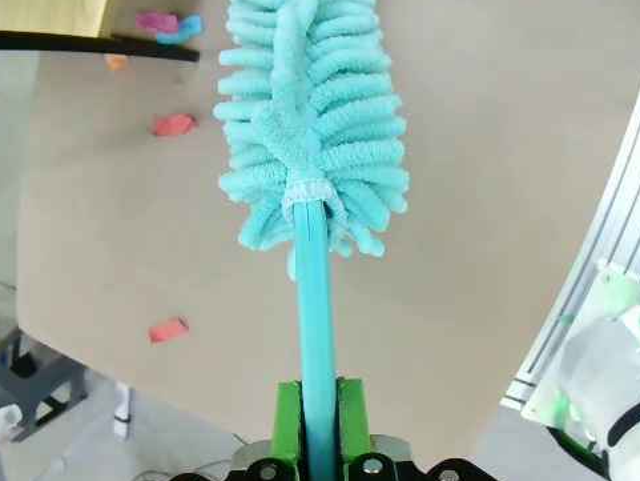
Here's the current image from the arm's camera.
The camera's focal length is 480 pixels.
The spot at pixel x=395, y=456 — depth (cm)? 11.0
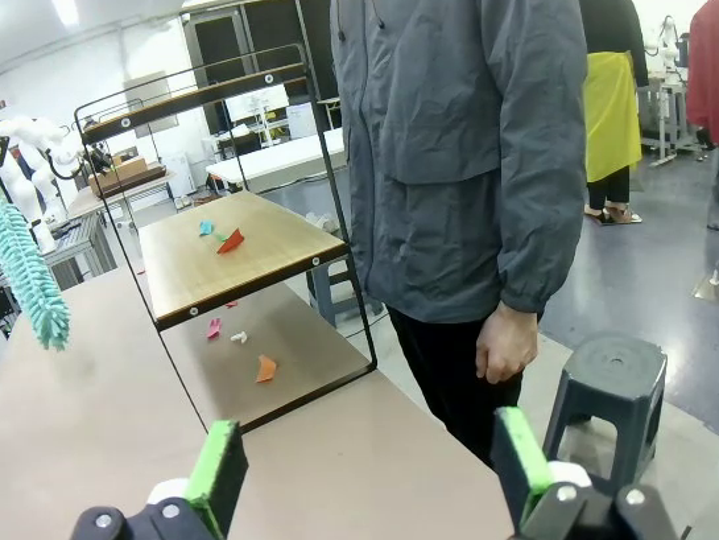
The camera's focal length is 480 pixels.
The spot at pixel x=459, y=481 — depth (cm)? 37.6
